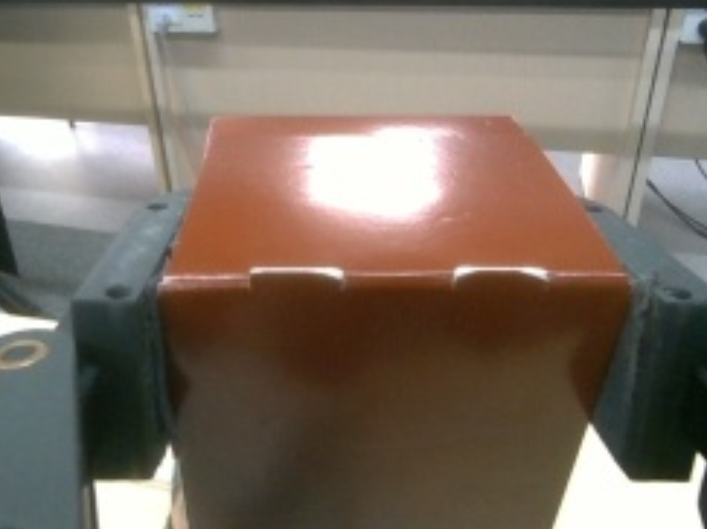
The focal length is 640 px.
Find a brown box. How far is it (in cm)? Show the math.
Pixel: (397, 286)
Edge pixels: (164, 326), (621, 326)
Size in the image = 621 - 164 = 457 px
Real size ~ 5.3 cm
Distance from the camera = focal length * real size / size in the image = 640 * 5.3 / 457 = 7.4 cm
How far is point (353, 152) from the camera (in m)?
0.10
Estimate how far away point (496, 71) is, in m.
1.39
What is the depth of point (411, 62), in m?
1.43
